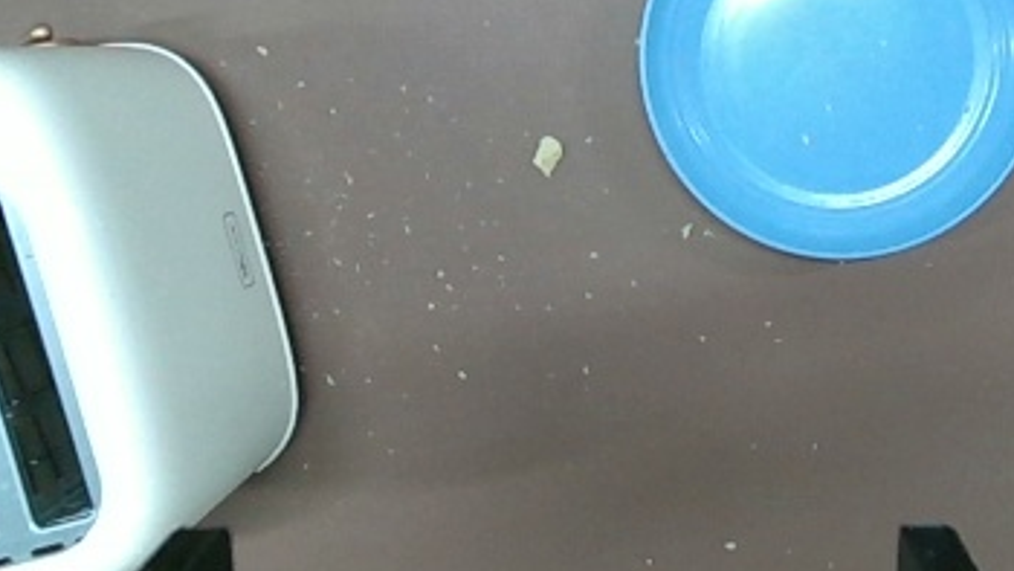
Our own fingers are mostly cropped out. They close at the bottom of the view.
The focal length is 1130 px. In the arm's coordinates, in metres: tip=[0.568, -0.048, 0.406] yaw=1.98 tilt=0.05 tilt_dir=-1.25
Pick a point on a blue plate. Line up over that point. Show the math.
Blue plate: at (847, 39)
Going straight down, the gripper lands at: (665, 179)
Offset right in the image ≈ 0.092 m
Offset up in the image ≈ 0.070 m
Image right, in the arm's axes = (cos(yaw), sin(yaw)) = (cos(1.98), sin(1.98)) = (-0.398, 0.917)
Image up, in the arm's axes = (-sin(yaw), cos(yaw)) = (-0.917, -0.398)
Move = offset right · image right + offset up · image up = 0.092 · (-0.398, 0.917) + 0.070 · (-0.917, -0.398) = (-0.101, 0.057) m
Target = tip + move = (0.568, -0.048) + (-0.101, 0.057) = (0.467, 0.009) m
Distance to move = √((-0.101)² + 0.057²) = 0.116 m
Lined up to begin with (within 0.02 m)? 0.116 ≥ 0.02, so no
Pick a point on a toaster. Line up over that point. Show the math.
Toaster: at (24, 271)
Going straight down, the gripper lands at: (665, 179)
Offset right in the image ≈ -0.240 m
Offset up in the image ≈ -0.010 m
Image right, in the arm's axes = (cos(yaw), sin(yaw)) = (cos(1.98), sin(1.98)) = (-0.398, 0.917)
Image up, in the arm's axes = (-sin(yaw), cos(yaw)) = (-0.917, -0.398)
Move = offset right · image right + offset up · image up = -0.240 · (-0.398, 0.917) + (-0.010) · (-0.917, -0.398) = (0.105, -0.216) m
Target = tip + move = (0.568, -0.048) + (0.105, -0.216) = (0.673, -0.264) m
Distance to move = √(0.105² + (-0.216)²) = 0.240 m
Lined up to begin with (within 0.02 m)? 0.240 ≥ 0.02, so no
